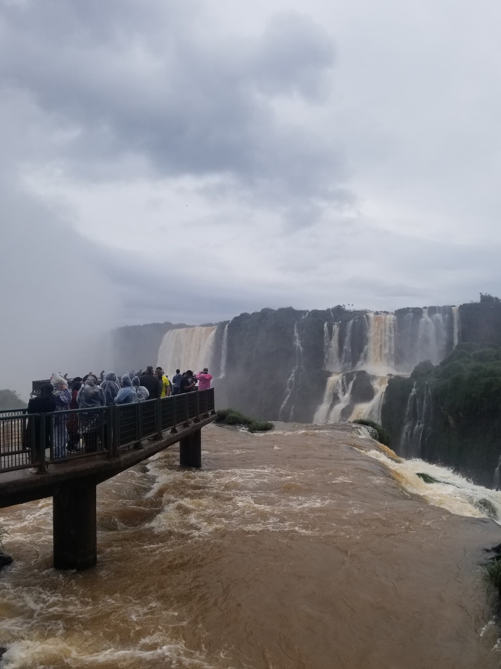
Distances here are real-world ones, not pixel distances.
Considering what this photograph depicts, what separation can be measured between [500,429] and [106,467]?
92.3 feet

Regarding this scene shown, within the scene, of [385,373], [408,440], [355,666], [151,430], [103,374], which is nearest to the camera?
[355,666]

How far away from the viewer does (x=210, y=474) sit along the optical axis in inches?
578

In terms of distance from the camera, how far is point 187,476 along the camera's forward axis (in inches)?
560

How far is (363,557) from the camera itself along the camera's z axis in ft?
27.5

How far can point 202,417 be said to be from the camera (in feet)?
53.1

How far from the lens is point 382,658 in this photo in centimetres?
558

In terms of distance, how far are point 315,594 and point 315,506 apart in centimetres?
421

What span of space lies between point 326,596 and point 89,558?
150 inches

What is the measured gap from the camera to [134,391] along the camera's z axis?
31.7ft

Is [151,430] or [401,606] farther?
[151,430]

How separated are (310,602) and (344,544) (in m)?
2.28

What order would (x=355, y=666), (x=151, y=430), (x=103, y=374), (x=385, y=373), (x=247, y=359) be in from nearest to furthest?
(x=355, y=666)
(x=151, y=430)
(x=103, y=374)
(x=385, y=373)
(x=247, y=359)

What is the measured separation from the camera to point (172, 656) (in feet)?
18.2

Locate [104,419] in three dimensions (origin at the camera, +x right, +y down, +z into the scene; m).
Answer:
(-2.46, 1.43, 8.14)

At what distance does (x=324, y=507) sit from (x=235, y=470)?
460cm

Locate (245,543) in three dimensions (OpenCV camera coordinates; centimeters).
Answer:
(-9, 389, 891)

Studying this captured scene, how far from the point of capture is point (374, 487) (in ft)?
42.8

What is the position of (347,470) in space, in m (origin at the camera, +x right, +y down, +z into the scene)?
(3.04, 4.29, 15.14)

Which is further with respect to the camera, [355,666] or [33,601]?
[33,601]

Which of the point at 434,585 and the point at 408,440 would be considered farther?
the point at 408,440

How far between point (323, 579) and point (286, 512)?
3.22 m

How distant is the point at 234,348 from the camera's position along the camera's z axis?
216 feet
